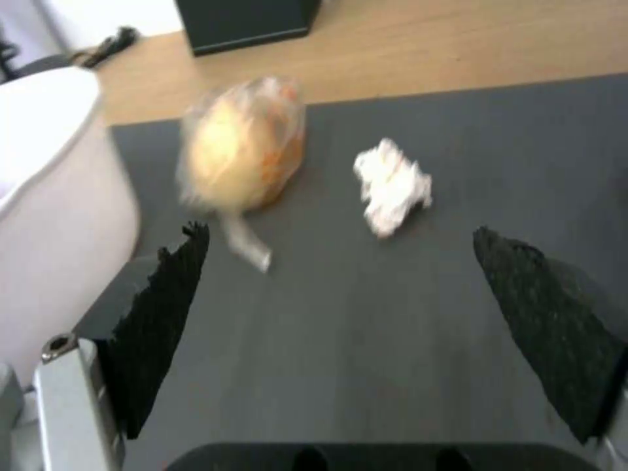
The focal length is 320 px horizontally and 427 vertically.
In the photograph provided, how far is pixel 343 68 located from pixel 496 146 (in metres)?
0.199

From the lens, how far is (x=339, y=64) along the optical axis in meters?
0.386

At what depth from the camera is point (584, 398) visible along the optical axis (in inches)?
2.95

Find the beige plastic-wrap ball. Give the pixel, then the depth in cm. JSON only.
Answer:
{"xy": [243, 147], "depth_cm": 23.9}

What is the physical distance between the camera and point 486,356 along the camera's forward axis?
0.522 feet

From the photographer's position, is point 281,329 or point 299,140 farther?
point 299,140

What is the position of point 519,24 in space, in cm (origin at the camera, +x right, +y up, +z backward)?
(21.9, 17.1, -33.8)

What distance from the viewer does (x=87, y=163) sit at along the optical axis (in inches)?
8.64

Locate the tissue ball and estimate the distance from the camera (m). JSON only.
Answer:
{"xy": [392, 184], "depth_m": 0.211}

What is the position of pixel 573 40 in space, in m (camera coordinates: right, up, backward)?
(0.244, 0.140, -0.300)

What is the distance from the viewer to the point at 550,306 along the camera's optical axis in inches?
3.32

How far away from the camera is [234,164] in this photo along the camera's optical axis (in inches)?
9.51

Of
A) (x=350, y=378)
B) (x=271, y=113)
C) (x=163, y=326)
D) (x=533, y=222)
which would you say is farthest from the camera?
(x=271, y=113)

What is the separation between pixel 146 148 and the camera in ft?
1.203

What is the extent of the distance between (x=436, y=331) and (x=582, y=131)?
0.567 ft

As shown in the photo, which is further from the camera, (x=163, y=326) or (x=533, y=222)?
(x=533, y=222)

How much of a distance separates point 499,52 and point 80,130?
36.9 centimetres

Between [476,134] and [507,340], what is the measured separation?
14.0 centimetres

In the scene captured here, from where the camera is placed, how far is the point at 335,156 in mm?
275
